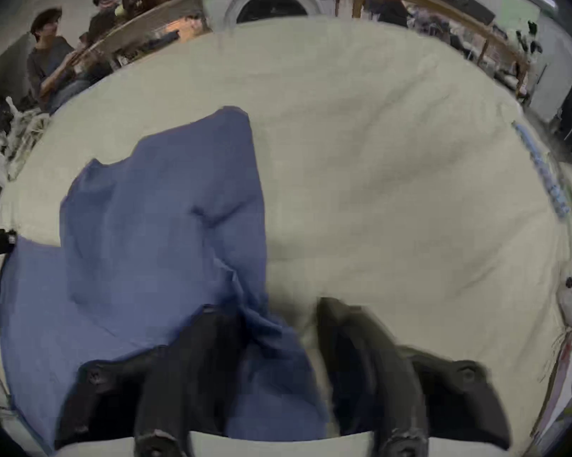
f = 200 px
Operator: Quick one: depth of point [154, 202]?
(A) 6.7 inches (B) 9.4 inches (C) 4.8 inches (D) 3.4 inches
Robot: (C) 4.8 inches
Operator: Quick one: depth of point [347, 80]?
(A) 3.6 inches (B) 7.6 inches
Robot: (B) 7.6 inches
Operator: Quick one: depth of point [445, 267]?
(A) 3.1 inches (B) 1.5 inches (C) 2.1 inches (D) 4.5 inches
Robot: (D) 4.5 inches
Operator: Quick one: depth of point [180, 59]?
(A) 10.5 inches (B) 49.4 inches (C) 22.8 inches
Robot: (A) 10.5 inches
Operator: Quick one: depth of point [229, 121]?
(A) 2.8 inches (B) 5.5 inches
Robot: (B) 5.5 inches
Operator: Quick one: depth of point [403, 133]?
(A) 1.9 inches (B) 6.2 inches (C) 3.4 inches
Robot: (B) 6.2 inches
